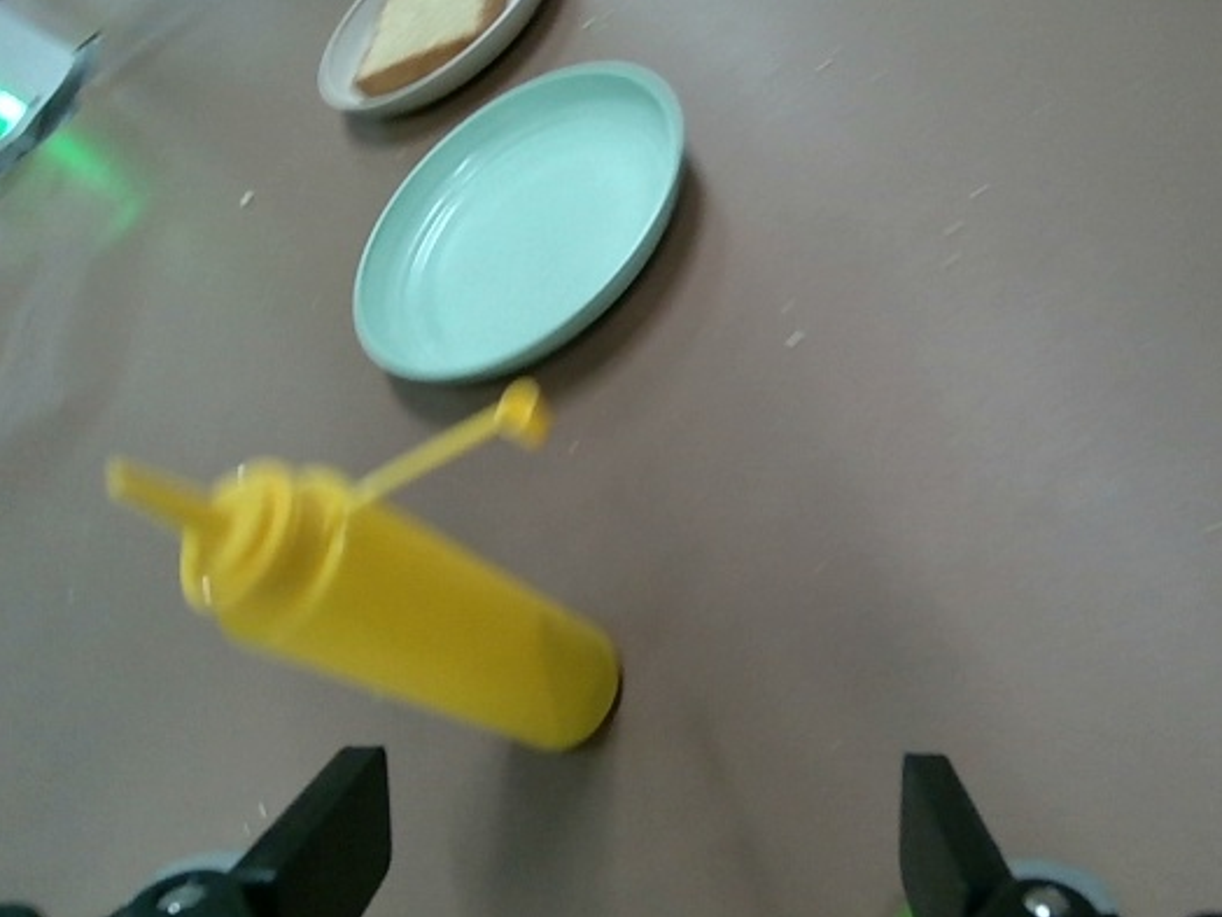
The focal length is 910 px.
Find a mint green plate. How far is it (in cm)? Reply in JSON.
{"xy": [532, 213], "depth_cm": 48.4}
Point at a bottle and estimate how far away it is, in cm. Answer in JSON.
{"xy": [325, 579], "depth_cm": 23.0}
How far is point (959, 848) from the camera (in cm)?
11.8
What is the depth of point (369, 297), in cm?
48.5
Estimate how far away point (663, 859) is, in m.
0.291
